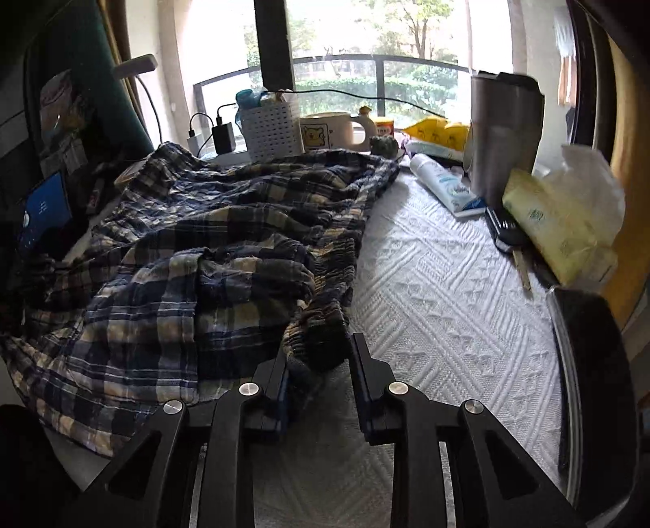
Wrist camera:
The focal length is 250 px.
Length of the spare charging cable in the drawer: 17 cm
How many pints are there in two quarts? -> There are four pints in two quarts.
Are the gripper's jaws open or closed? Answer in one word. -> Open
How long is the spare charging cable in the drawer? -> 17 cm
From this vantage point, how far off is the surface at (523, 306)? -> 13.7 centimetres
What distance separates the surface at (418, 201) from the camera? -> 25.8 centimetres
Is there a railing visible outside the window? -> Yes, there is.
Find the distance between the white quilted table cover near (446, 292) and the surface at (523, 306). -> 6.4 centimetres
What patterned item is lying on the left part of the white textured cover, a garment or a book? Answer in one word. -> Garment
How far is the white quilted table cover near (446, 292) from me, looking through this camera? -> 15.8 centimetres
